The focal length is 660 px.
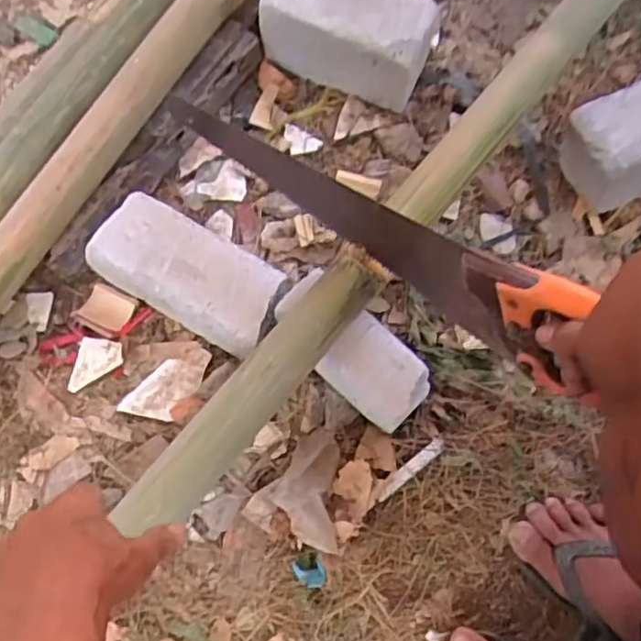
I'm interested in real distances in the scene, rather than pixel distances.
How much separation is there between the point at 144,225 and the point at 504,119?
40.5 cm

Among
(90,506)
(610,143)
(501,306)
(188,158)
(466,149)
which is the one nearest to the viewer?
(90,506)

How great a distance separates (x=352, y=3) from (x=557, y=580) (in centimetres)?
70.5

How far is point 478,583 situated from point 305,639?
0.190m

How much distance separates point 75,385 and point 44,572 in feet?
1.478

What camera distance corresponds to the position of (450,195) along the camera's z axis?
0.699 meters

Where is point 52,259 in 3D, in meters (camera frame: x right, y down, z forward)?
(-0.304, -0.067, 0.760)

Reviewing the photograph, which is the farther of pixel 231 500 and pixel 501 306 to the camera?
pixel 231 500

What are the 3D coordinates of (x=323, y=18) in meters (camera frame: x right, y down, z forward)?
(0.004, -0.357, 0.811)

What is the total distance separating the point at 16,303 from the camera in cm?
79.0

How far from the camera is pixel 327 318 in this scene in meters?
0.634

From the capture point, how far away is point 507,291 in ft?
1.717

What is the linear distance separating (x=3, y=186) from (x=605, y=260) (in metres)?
0.695

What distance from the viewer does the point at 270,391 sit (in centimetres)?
62.0

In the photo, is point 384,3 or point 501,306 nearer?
point 501,306

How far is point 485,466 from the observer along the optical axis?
0.708 meters

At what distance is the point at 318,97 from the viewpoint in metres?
0.897

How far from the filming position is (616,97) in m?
0.768

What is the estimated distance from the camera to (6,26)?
921 millimetres

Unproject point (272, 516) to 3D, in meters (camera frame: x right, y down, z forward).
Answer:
(-0.052, 0.215, 0.706)

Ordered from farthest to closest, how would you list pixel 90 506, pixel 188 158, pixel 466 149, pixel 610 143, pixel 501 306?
pixel 188 158
pixel 610 143
pixel 466 149
pixel 501 306
pixel 90 506

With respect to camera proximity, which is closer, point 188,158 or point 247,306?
point 247,306

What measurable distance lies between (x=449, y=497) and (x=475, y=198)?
0.377 meters
